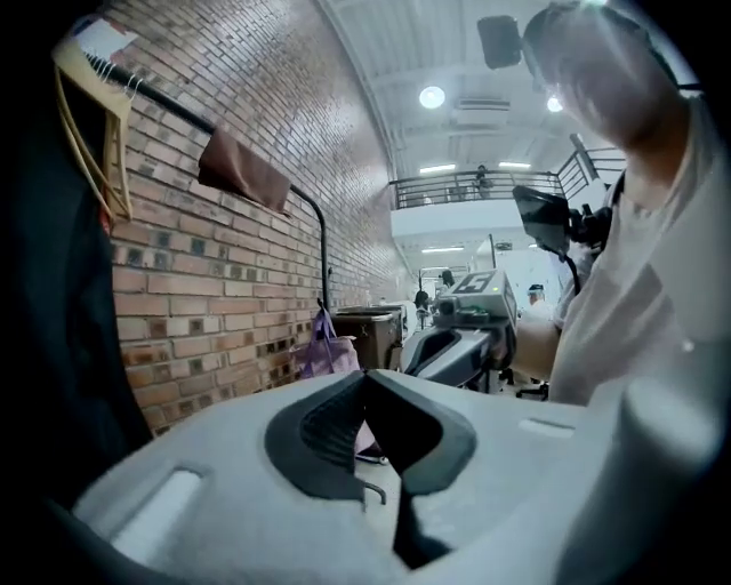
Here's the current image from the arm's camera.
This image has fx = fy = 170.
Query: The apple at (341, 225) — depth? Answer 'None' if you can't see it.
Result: None
Query: Give the pixel coordinates of any cloth. Answer 'None' if you can't see it.
Result: (242, 175)
